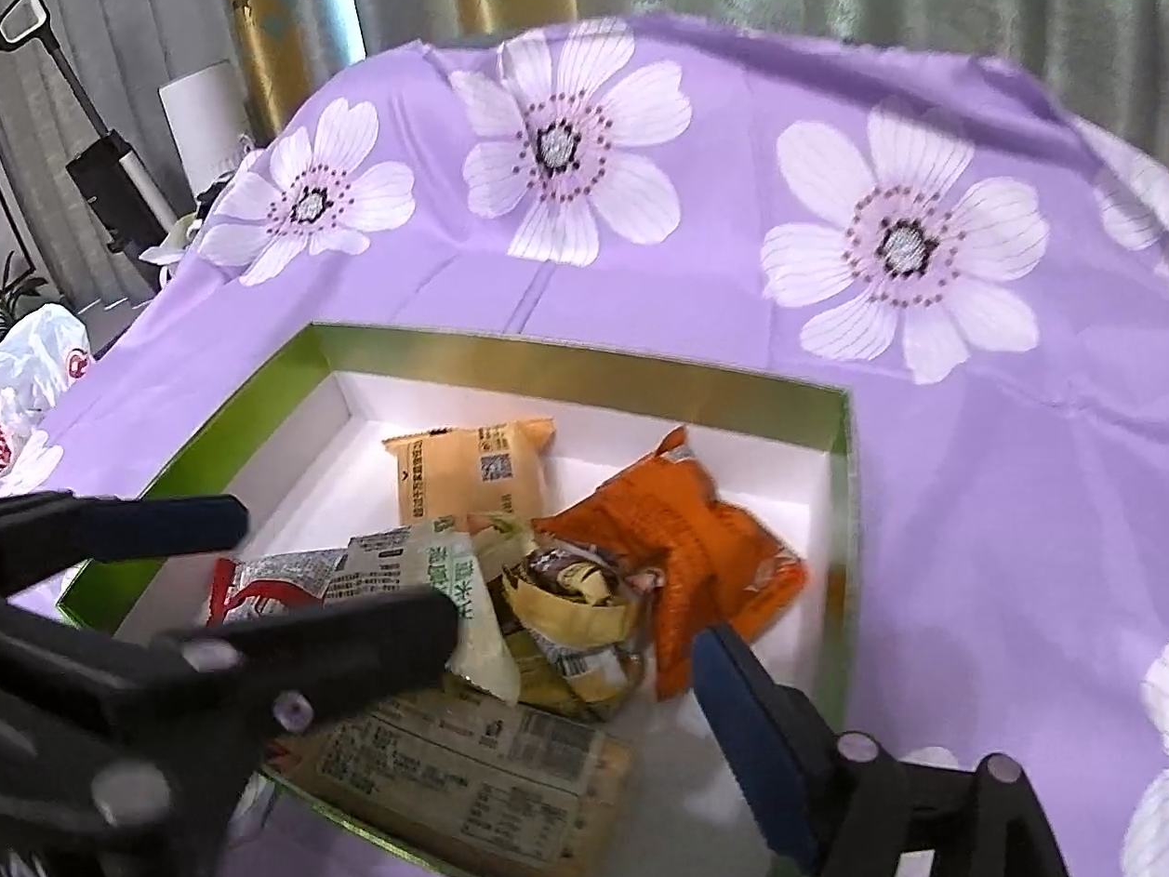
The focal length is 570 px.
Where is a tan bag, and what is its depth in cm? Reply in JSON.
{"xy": [452, 471], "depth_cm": 24.9}
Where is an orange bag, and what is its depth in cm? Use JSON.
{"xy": [659, 512], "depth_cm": 18.8}
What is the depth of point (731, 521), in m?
0.192
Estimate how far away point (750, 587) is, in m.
0.188
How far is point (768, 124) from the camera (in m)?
0.342
